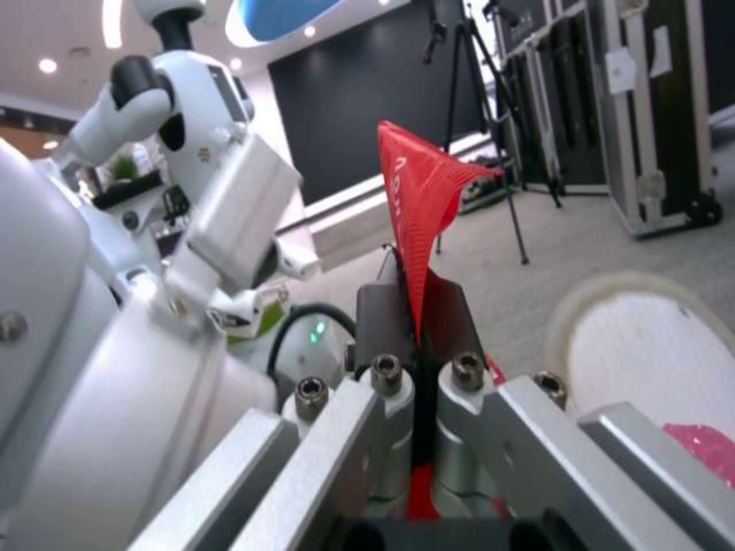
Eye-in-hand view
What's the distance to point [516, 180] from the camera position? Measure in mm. 2764 mm.
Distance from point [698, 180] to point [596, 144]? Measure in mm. 664 mm.
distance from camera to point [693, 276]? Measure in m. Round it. 0.99 m.
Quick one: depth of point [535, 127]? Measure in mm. 2269 mm.
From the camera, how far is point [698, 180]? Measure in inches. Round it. 46 in.
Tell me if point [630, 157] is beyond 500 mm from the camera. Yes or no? Yes.
